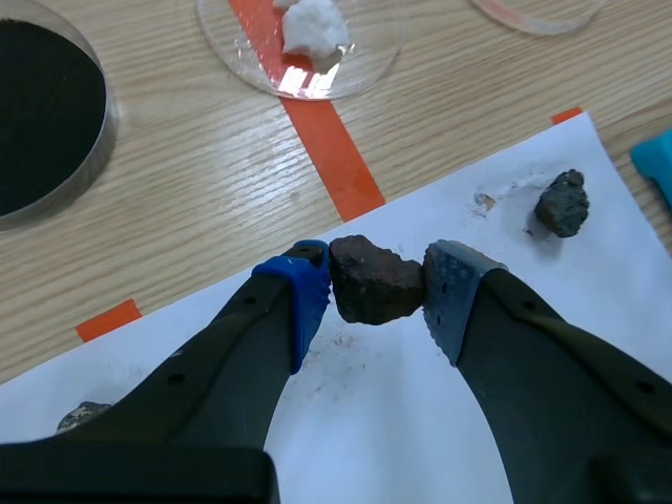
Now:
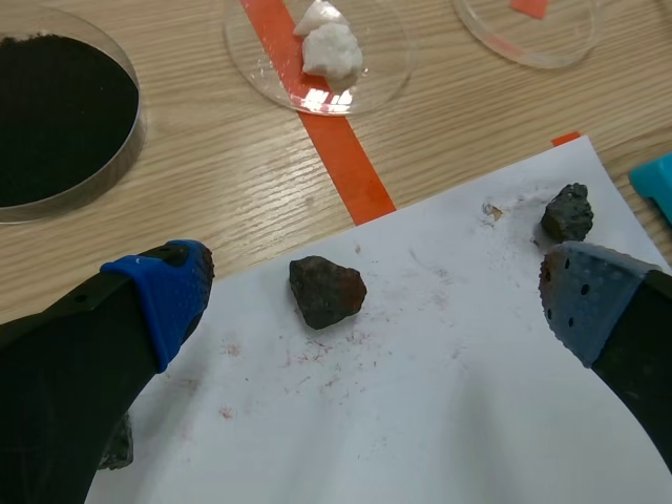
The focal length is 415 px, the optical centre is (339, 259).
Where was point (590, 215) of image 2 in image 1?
[586, 205]
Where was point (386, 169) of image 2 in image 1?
[375, 157]
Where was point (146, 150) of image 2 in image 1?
[119, 148]
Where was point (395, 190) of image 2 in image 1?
[384, 180]
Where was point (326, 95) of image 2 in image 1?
[309, 76]
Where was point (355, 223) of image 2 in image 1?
[342, 218]
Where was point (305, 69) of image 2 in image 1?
[285, 50]
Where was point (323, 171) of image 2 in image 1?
[309, 163]
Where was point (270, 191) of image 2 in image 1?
[253, 188]
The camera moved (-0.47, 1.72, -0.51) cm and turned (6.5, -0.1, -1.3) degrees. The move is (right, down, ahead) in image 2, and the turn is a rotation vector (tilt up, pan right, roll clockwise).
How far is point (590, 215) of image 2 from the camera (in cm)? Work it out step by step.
In image 1: (586, 205)
Lens distortion: small
Corrected for the turn = (586, 205) rotated by (-6.5, 0.1, 1.3) degrees = (586, 258)
Shift in y = 258 - 215 = 43 px
Pixels from centre = 258 - 259 = -1 px
Depth = (focal length × move down - pixels from centre × move ahead) / shift = (415 × 1.72 - (-1) × (-0.51)) / 43 = (713.8 - 0.51) / 43 = 713.29 / 43 = 16.6 cm
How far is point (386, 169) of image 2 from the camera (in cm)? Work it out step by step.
In image 1: (375, 157)
Lens distortion: small
Corrected for the turn = (375, 157) rotated by (-6.5, 0.1, 1.3) degrees = (377, 207)
Shift in y = 207 - 169 = 38 px
Pixels from centre = 207 - 259 = -52 px
Depth = (focal length × move down - pixels from centre × move ahead) / shift = (415 × 1.72 - (-52) × (-0.51)) / 38 = (713.8 - 26.52) / 38 = 687.28 / 38 = 18.1 cm
